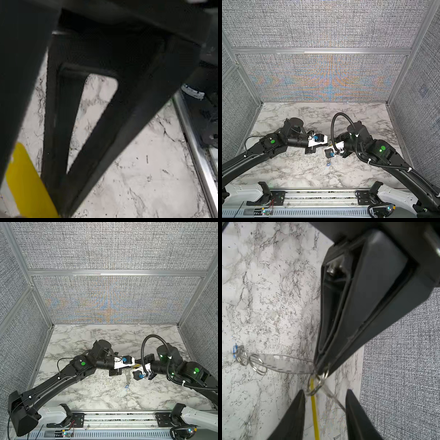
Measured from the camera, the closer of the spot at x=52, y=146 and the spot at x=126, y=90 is the spot at x=126, y=90.
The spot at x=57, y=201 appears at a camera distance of 4.6in.
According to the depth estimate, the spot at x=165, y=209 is 15.0in from the camera.
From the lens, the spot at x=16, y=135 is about 2.9in away.
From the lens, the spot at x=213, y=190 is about 15.4in away.
